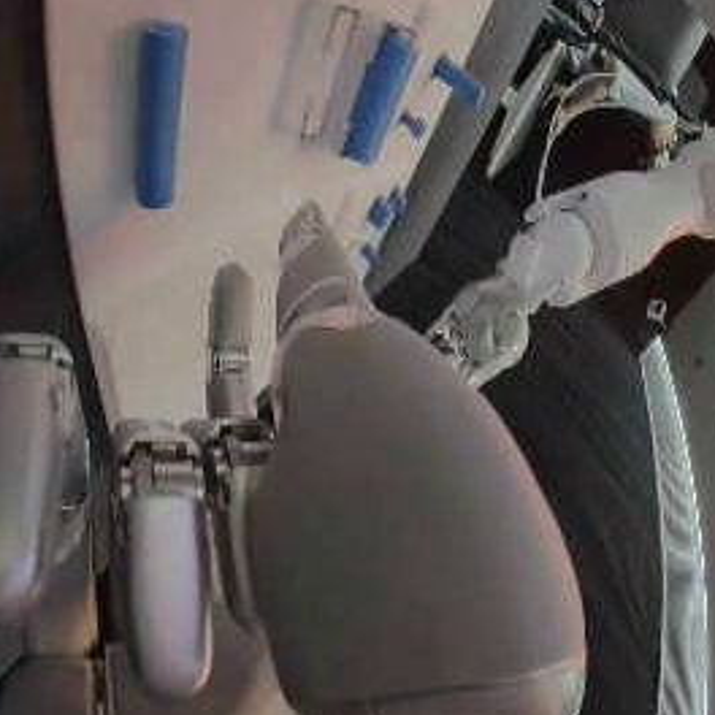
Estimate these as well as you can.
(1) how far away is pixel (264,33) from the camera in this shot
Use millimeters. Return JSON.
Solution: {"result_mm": 122}
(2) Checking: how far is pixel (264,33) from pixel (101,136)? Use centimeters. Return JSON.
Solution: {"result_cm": 7.2}
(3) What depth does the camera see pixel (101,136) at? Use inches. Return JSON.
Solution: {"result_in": 3.5}
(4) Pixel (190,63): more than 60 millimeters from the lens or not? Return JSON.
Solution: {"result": true}
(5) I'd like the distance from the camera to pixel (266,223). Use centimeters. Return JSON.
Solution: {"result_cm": 20.7}
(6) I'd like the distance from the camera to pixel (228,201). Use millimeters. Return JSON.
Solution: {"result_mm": 166}
